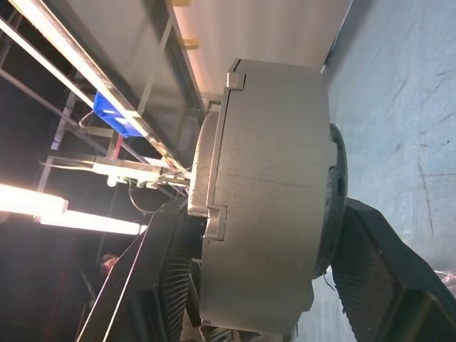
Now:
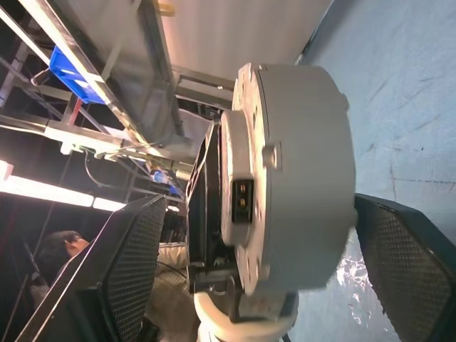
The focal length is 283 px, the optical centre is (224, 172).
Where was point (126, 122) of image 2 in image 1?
[163, 150]
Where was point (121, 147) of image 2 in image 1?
[160, 175]
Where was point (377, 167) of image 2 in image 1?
[407, 165]
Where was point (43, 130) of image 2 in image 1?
[91, 166]
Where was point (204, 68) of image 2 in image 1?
hidden
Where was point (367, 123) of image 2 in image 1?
[392, 123]
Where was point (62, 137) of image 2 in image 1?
[108, 171]
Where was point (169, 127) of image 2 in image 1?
hidden
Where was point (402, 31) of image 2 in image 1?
[416, 29]
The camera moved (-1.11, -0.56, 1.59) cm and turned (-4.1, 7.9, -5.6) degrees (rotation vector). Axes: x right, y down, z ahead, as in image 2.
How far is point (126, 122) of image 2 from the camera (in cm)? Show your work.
In image 1: (163, 150)
Lens distortion: small
Without the rotation = (163, 150) rotated by (4.1, -7.9, 5.6) degrees = (124, 120)
Shift in x = 124 − 126 = -2 px, too small to triangulate
Estimated depth ≈ 77.9 cm
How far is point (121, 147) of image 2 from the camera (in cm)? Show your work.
In image 1: (160, 175)
Lens distortion: small
Without the rotation = (160, 175) rotated by (4.1, -7.9, 5.6) degrees = (118, 146)
Shift in x = 118 − 121 = -3 px, too small to triangulate
Estimated depth ≈ 92.3 cm
